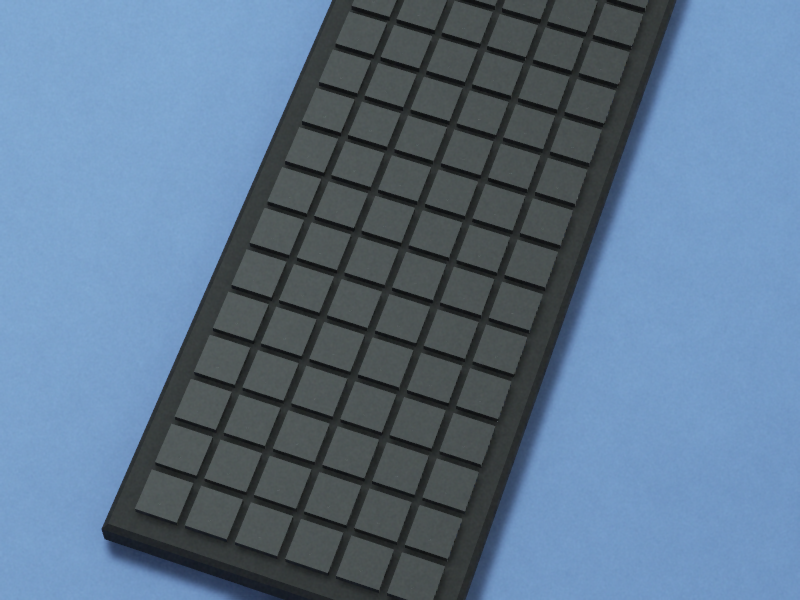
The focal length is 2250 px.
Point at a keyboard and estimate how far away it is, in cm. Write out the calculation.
Position in the image: (390, 298)
Endpoints: (238, 216), (560, 329)
Span in the image = √((560 − 238)² + (329 − 216)²) = 341 px
True span ≈ 13.0 cm
Distance from the camera = focal length × true span ÷ span in the image = 2250 × 13.0 ÷ 341 = 85.8 cm
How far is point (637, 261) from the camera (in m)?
0.866
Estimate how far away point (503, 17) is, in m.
0.896
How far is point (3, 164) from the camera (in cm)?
88.3
